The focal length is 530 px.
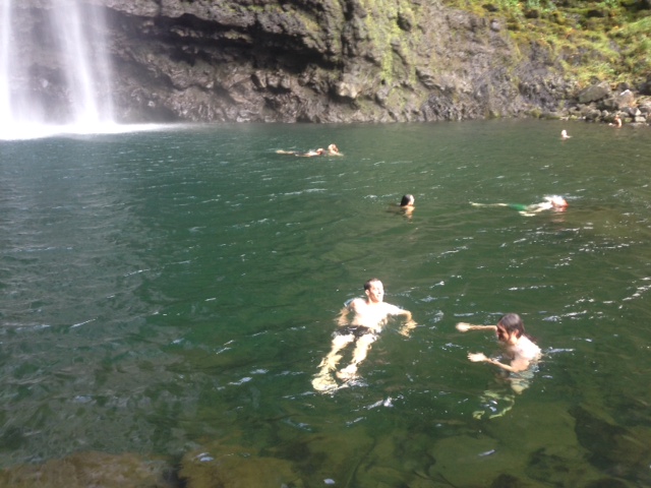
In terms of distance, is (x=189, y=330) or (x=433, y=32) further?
(x=433, y=32)

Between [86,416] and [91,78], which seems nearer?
[86,416]

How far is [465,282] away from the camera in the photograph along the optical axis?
431 inches

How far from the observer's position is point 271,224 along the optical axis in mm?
15367

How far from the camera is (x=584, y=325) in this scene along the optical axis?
899 centimetres

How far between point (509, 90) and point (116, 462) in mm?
48977

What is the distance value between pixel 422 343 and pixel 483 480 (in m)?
3.13

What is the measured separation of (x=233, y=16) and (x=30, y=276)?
1462 inches

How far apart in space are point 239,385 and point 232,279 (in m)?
4.12

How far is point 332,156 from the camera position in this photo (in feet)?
88.1

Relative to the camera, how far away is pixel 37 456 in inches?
240

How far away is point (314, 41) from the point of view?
43938 mm

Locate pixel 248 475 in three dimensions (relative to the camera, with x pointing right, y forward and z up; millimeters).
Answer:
(-823, 5637, -2479)

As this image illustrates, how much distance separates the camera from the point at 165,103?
4731 cm

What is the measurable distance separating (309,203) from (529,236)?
716cm

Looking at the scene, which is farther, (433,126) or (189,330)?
(433,126)

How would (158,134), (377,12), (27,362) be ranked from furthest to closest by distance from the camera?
(377,12) > (158,134) > (27,362)

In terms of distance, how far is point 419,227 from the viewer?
14.9 meters

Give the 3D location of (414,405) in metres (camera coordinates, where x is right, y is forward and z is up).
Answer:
(1.18, 6.98, -2.14)

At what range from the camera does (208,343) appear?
870 centimetres

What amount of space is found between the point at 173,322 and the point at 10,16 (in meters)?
43.7

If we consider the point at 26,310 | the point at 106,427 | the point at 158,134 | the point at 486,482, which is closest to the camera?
the point at 486,482

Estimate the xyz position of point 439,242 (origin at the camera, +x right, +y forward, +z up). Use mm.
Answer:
(2951, 13570, 39)
